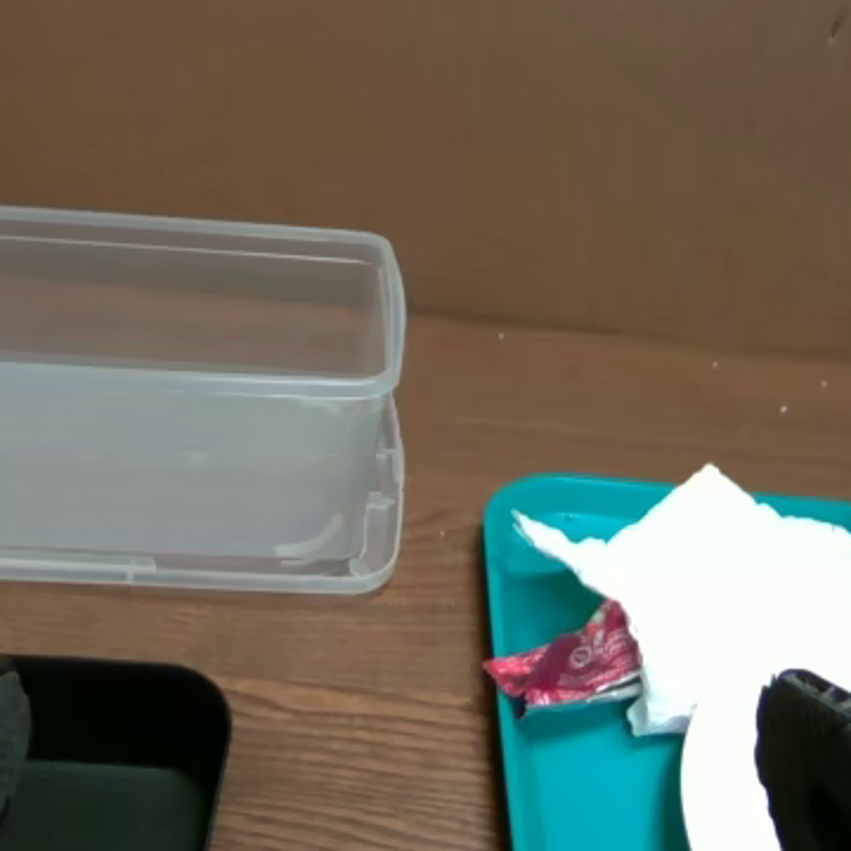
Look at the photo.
Q1. In the direction the fingers point, how far is the teal tray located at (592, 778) ahead of the jaws, in centimeters? Just the number.
A1. 11.7

Q2. how far is the teal tray off the gripper line vertically in the hand cam
In centimeters, please. Just the number. Positive means down.
A2. 15.7

Q3. Is the tool tip left of the white napkin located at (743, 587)? Reply YES or NO.
A3. YES

Q4. find the forward offset of the white napkin from the fingertips along the tool axis
In centimeters, please. Just the number.
A4. 19.8

Q5. State the lateral offset of the teal tray with respect to the gripper tips. In centimeters, please. Just the number. Use signs: + is left.
A5. -6.8

